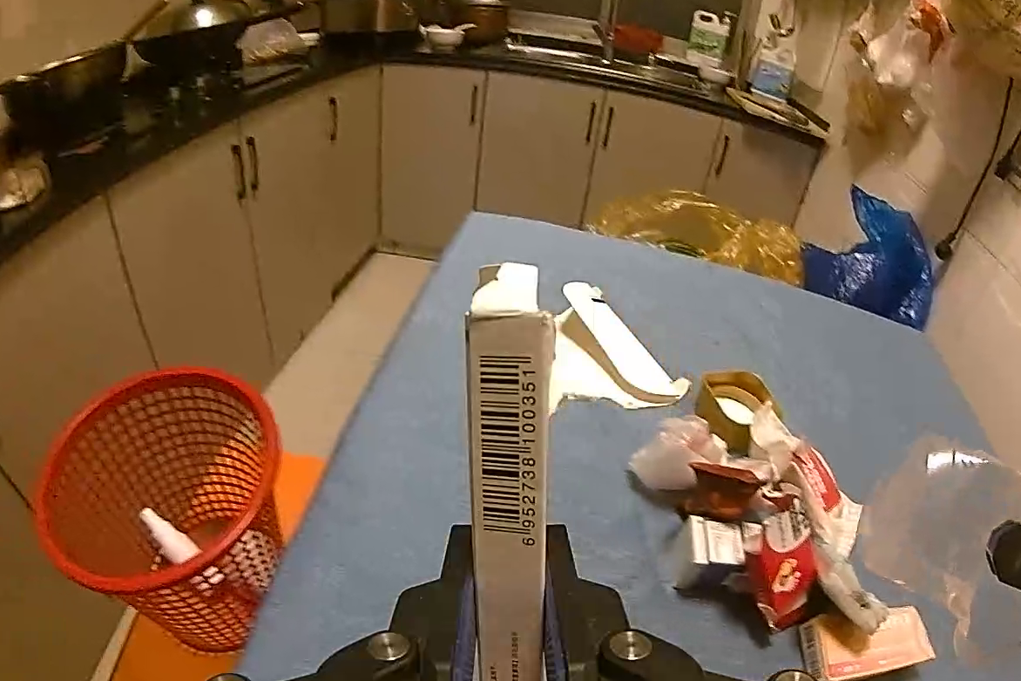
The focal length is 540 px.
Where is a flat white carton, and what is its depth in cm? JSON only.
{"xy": [509, 468], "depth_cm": 9.6}
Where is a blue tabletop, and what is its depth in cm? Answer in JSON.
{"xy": [844, 364], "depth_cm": 52.7}
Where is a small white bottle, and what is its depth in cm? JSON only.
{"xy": [169, 538], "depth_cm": 40.6}
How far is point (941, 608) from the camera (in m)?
0.303
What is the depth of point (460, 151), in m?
1.632
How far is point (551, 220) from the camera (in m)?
1.743
